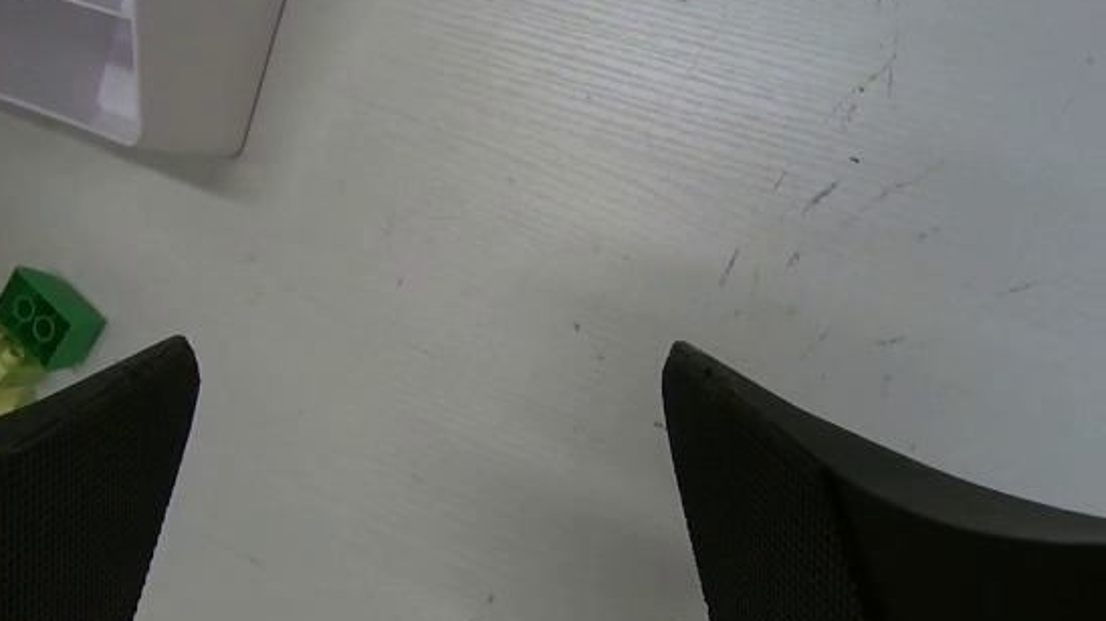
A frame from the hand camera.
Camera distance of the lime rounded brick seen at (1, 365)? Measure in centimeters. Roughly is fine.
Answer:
40 centimeters
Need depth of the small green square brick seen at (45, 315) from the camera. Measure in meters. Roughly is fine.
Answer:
0.40 meters
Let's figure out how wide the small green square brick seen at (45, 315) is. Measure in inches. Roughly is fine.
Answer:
2 inches
